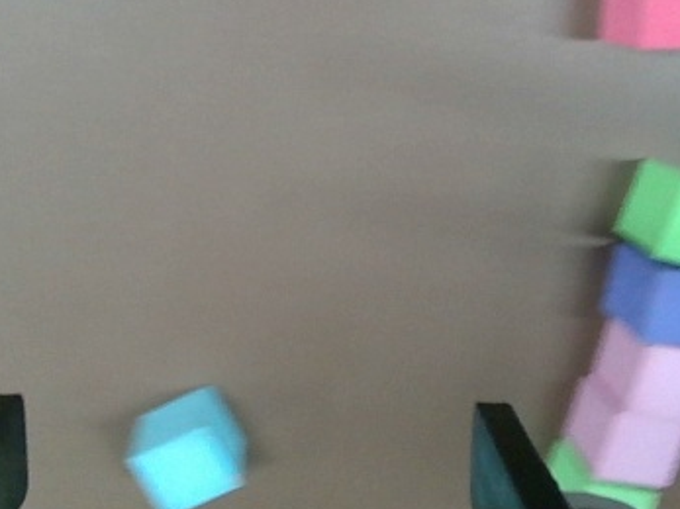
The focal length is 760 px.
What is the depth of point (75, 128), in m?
0.558
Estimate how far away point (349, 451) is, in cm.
63.3
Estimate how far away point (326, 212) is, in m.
0.585
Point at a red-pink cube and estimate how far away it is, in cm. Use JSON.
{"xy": [669, 0], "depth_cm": 50.3}
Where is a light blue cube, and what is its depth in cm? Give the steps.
Position in the image: (189, 451)
Edges: (162, 403), (211, 499)
Apparent size = √((211 - 162)² + (499 - 403)²) = 108 px
Real size ≈ 8.4 cm
Depth = focal length × real size / apparent size = 760 × 8.4 / 108 = 59.1 cm
